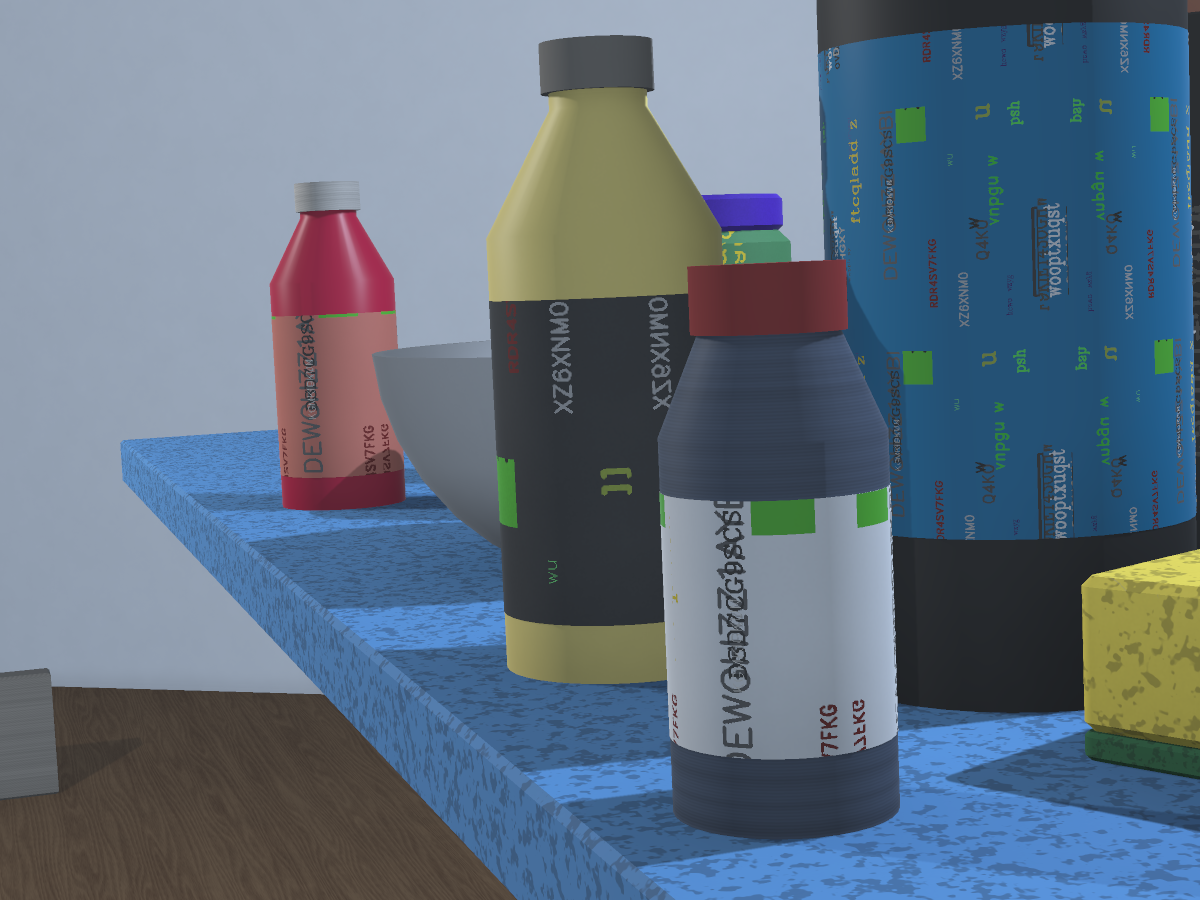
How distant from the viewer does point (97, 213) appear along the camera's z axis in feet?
13.334

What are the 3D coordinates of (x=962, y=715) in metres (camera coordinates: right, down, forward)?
(0.083, 0.061, 0.458)

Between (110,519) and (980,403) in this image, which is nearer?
(980,403)

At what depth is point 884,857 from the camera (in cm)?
35.3

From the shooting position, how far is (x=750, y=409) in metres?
0.363

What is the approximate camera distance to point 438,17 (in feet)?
12.429

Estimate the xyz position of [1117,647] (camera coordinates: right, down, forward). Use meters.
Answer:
(0.105, 0.040, 0.405)

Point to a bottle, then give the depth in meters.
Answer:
(333, 358), 0.905 meters

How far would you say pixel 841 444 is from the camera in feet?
1.191

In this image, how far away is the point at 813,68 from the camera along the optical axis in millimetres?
3573

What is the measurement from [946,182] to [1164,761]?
0.137 m

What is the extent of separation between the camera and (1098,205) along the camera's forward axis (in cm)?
44.8

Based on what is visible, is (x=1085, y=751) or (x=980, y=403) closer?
(x=1085, y=751)

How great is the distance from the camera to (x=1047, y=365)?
450 millimetres

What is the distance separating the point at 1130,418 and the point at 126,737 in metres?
3.447

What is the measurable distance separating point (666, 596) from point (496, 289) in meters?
0.159

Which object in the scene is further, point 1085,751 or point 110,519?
point 110,519

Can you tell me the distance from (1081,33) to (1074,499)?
104 millimetres
